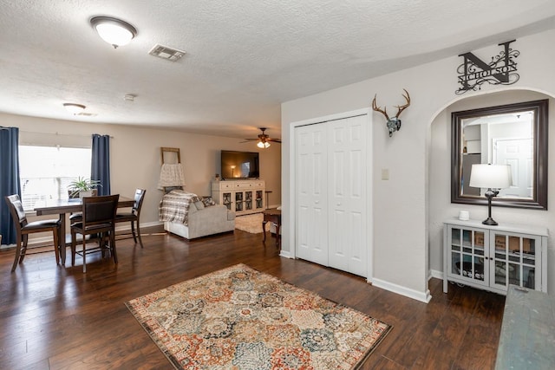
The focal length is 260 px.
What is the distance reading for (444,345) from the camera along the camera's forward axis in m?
1.92

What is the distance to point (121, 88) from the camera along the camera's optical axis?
332 cm

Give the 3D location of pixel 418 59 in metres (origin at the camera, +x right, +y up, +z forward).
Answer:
(1.37, 1.22, 2.49)

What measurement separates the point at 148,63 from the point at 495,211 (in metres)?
3.91

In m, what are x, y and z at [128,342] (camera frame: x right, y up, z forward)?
(-1.14, -1.21, 1.97)

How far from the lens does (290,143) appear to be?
3891 millimetres

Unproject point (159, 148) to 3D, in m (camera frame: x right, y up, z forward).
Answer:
(-2.97, 0.92, 6.45)

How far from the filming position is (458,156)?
2.91 metres

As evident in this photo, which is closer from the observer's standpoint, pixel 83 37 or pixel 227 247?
pixel 83 37

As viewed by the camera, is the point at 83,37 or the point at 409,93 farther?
the point at 409,93

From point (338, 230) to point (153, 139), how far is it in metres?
5.17

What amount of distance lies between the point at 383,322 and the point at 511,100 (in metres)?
2.51

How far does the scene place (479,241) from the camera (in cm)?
257

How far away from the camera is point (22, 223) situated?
3514 millimetres

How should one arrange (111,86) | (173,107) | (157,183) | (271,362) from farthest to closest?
1. (157,183)
2. (173,107)
3. (111,86)
4. (271,362)

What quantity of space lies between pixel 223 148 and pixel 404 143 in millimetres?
5941

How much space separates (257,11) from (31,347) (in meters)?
2.96

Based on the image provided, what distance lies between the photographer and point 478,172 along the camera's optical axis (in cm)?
259

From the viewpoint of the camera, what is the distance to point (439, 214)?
10.2ft

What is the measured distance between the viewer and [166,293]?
109 inches

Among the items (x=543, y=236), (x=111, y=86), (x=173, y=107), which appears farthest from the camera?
(x=173, y=107)

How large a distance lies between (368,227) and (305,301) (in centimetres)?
115

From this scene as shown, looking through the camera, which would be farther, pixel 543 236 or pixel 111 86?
pixel 111 86
